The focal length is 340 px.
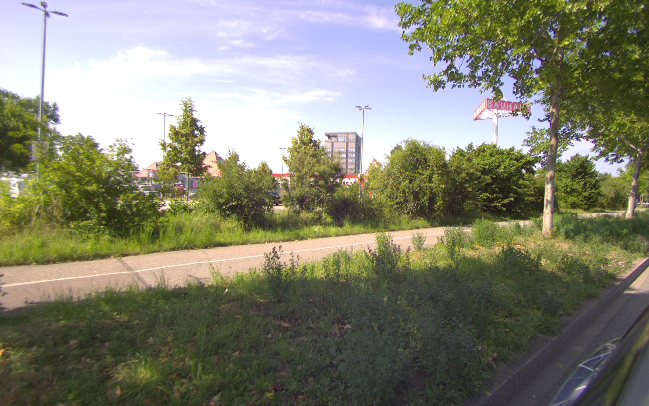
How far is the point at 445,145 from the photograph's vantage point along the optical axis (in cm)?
1695

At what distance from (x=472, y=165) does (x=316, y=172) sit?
11712 mm

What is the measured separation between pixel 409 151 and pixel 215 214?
982cm

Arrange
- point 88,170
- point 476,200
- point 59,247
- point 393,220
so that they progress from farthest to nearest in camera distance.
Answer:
point 476,200 > point 393,220 > point 88,170 > point 59,247

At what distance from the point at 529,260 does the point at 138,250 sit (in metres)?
8.60

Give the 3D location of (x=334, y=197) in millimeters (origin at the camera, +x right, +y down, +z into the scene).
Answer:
(626, -88, 15035)

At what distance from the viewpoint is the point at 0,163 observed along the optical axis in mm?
23008

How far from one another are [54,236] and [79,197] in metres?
1.00

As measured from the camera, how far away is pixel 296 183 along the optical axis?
13.8 metres

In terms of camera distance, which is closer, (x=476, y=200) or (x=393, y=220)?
(x=393, y=220)

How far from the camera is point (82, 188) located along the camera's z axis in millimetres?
8341

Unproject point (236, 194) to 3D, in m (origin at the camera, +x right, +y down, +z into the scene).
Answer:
(-2.74, -0.14, 10.99)

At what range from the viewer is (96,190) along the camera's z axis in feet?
27.4

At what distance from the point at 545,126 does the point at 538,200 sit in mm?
8945

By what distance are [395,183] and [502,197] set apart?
412 inches

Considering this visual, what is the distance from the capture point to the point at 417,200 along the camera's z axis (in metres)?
15.9

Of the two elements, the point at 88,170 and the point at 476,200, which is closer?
the point at 88,170

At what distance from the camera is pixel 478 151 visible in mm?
24192

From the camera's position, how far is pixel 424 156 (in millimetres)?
16646

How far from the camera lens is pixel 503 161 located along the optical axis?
21.9m

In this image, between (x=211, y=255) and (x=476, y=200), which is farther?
(x=476, y=200)

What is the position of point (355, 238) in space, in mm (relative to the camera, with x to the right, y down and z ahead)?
(1200, 1280, 11479)

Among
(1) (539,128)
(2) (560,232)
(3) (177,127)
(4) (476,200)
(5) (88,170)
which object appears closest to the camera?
(5) (88,170)
